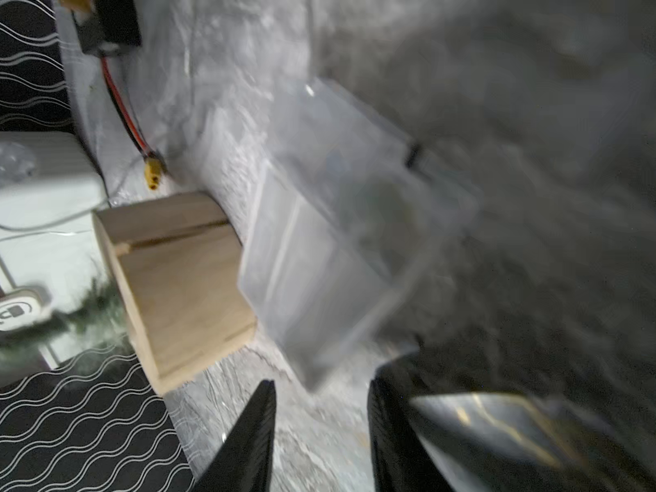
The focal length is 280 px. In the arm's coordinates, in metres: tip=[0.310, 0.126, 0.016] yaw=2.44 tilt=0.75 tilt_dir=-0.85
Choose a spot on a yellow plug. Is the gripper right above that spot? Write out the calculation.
Yellow plug: at (152, 162)
Spot straight below the gripper: (348, 379)
Gap right in the picture: about -0.171 m
Gap up in the picture: about 0.060 m
Picture right, in the arm's axes = (cos(yaw), sin(yaw)) = (cos(2.44), sin(2.44)) = (-0.764, 0.645)
Picture up, in the arm's axes = (-sin(yaw), cos(yaw)) = (-0.645, -0.764)
Move = gap right * picture right + gap up * picture up = -0.171 * (-0.764, 0.645) + 0.060 * (-0.645, -0.764) = (0.092, -0.156) m
New position = tip + move = (0.310, 0.126) + (0.092, -0.156) = (0.402, -0.030) m
Distance to move = sqrt(0.092^2 + (-0.156)^2) = 0.181 m
Lined up (within 0.02 m)? 0.181 >= 0.02, so no
